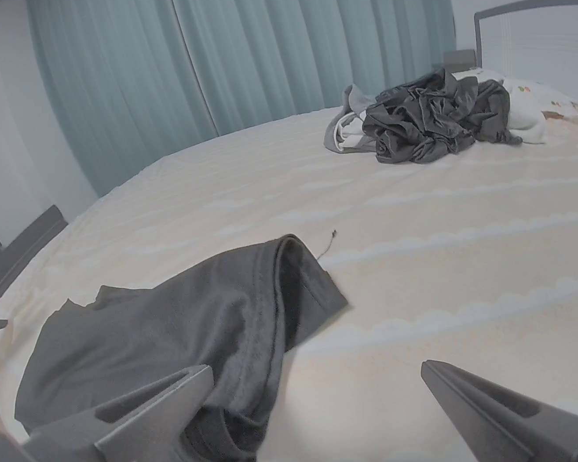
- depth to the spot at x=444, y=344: 102 mm.
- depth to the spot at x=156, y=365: 124 mm.
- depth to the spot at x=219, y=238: 268 mm.
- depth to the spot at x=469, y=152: 297 mm.
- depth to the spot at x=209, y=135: 1638 mm.
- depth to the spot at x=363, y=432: 81 mm.
